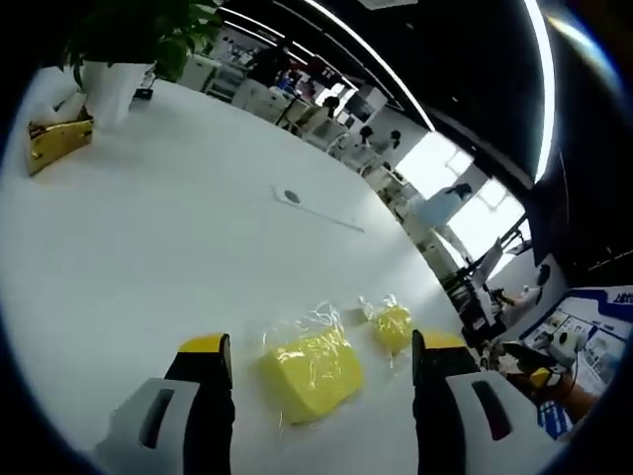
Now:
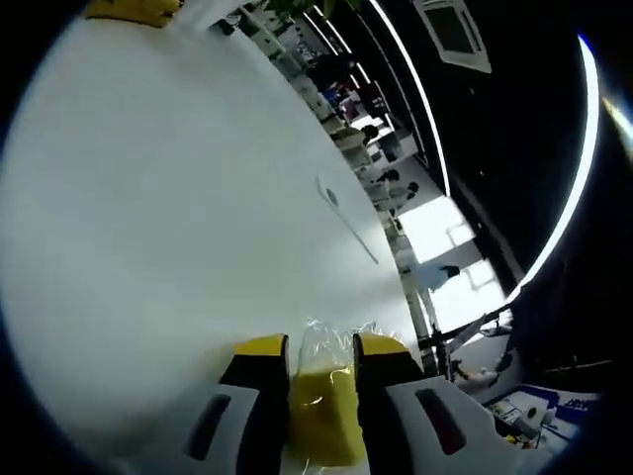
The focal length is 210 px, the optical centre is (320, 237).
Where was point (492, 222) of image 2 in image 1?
[483, 141]
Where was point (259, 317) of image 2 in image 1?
[231, 320]
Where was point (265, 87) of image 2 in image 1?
[199, 129]
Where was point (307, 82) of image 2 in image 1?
[252, 85]
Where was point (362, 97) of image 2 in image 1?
[311, 74]
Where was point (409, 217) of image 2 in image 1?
[405, 164]
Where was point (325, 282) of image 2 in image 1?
[291, 275]
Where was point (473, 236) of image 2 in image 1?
[472, 159]
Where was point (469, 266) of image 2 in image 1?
[479, 190]
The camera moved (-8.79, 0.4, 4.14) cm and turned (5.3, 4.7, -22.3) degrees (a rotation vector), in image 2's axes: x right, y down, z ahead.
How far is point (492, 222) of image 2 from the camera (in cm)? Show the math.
In image 1: (483, 141)
Lens distortion: too large to triangulate
Depth by eye ≈ 334.7 cm
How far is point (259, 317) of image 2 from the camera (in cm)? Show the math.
In image 1: (231, 320)
Lens distortion: too large to triangulate
Depth by eye ≈ 12.1 cm
